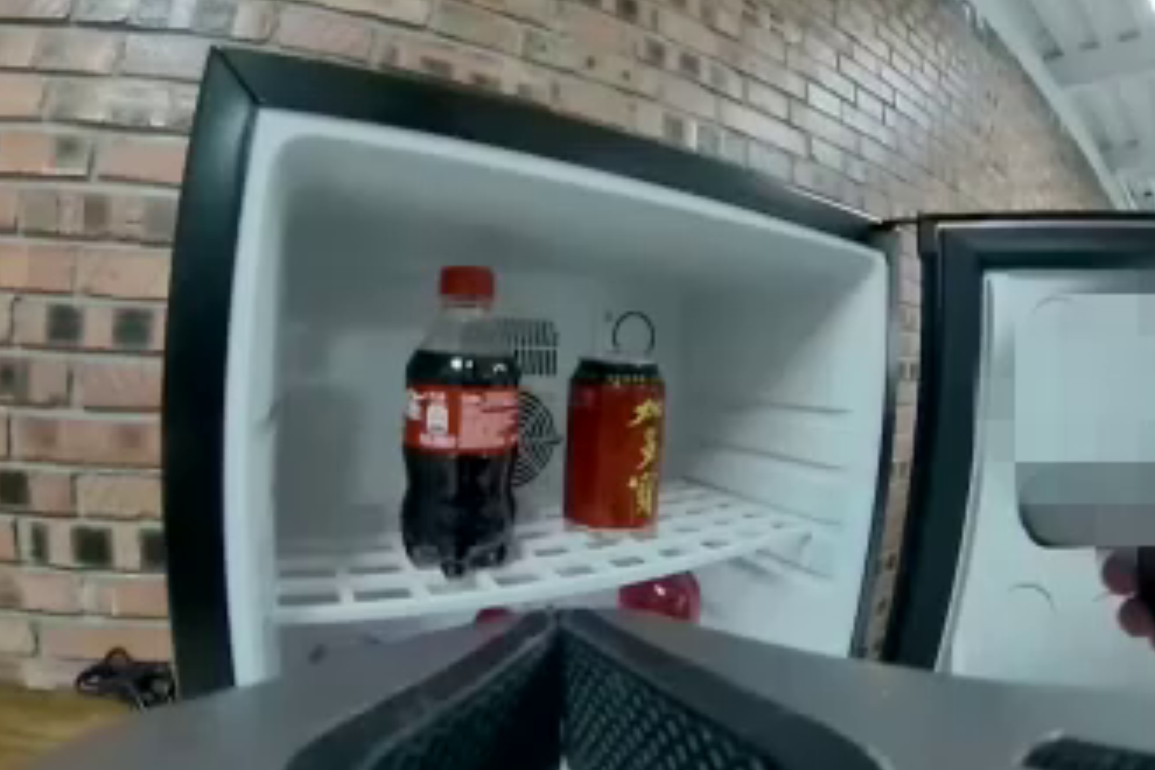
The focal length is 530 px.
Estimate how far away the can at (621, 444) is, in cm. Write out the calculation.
Physical span ≈ 6.1 cm
Opposite edges: (568, 444), (663, 444)
Span in pixels = 663 - 568 = 95 px
Depth = focal length · physical span / span in pixels = 530 · 6.1 / 95 = 34.0 cm
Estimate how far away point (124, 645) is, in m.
0.462
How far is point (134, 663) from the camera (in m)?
0.450
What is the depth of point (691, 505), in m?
0.406
